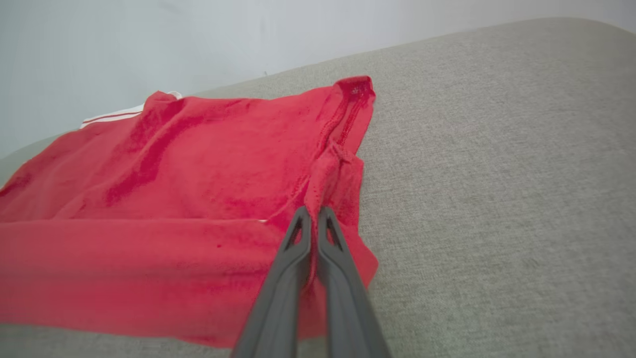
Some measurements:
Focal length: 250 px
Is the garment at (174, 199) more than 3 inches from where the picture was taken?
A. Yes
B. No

A

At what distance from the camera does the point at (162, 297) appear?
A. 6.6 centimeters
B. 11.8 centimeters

B

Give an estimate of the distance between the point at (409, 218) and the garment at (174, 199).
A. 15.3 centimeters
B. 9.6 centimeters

A

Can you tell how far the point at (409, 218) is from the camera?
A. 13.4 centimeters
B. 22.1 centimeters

A

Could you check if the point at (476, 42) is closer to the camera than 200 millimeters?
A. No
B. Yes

A

